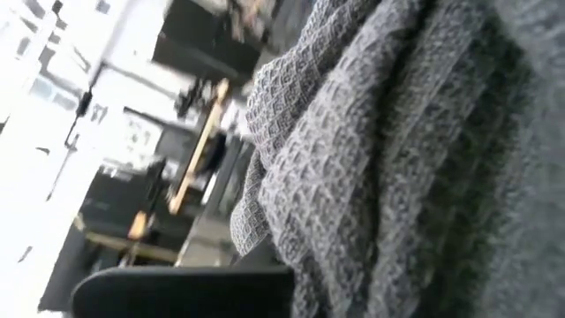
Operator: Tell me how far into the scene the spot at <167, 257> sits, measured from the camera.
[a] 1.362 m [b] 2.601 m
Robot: b
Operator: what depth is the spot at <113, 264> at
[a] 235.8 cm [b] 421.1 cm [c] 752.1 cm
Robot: a
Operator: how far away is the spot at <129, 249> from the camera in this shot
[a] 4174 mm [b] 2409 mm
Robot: b
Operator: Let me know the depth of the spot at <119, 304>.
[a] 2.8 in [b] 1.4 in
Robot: b
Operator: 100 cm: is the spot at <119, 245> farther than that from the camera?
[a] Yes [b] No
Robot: a
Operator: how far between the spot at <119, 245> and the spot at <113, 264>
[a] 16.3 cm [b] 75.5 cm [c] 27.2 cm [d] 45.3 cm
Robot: a
